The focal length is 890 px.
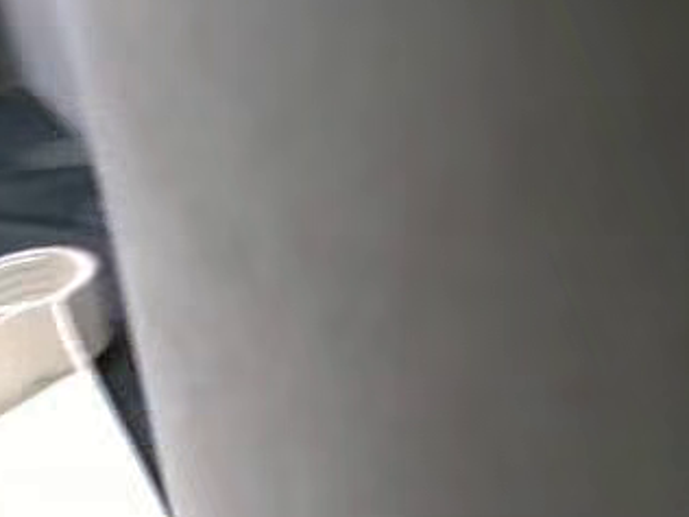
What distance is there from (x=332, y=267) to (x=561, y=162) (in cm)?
1.2

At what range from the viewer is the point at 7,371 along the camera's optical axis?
1.147 ft

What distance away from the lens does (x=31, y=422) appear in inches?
13.37

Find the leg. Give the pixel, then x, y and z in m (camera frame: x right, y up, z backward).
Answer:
(537,319), at (0.009, -0.003, -0.042)

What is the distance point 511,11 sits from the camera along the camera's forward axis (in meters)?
0.038

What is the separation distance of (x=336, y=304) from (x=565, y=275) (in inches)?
0.45

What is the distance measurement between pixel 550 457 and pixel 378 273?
1.3cm

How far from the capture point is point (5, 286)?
38.6 centimetres

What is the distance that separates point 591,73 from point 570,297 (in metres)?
0.010

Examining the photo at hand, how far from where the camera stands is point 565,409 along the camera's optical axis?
44 millimetres

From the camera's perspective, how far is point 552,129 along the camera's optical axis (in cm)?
3.9

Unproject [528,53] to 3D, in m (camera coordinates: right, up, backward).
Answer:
(0.008, 0.009, -0.039)

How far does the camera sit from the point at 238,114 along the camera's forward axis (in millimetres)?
43

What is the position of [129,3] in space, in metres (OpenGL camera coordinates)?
(-0.010, 0.012, -0.044)

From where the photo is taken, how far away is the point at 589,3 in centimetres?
3.7
